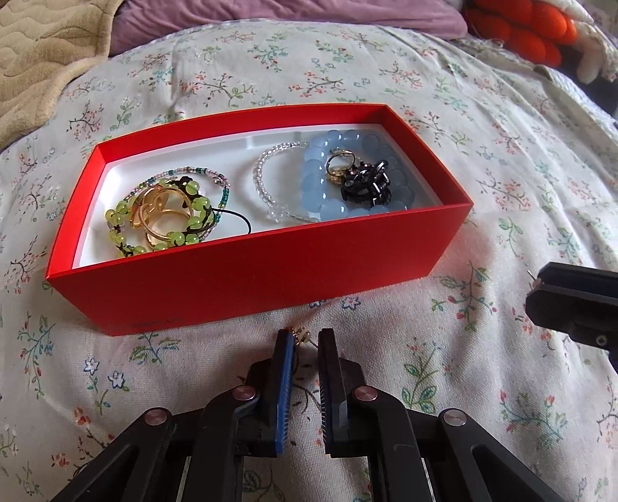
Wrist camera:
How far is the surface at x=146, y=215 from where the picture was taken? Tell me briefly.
Around 0.105m.

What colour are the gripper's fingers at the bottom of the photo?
Mostly black

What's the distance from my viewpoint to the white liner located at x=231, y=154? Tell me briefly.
Somewhere near 0.144m.

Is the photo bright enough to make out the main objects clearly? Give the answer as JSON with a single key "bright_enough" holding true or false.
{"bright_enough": true}

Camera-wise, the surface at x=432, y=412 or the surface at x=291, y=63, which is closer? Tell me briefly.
The surface at x=432, y=412, I think.

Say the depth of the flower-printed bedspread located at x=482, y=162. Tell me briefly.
Roughly 0.208m.

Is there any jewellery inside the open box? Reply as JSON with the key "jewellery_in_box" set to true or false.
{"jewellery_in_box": true}

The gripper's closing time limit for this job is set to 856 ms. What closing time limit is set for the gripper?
The gripper's closing time limit is set to 856 ms.

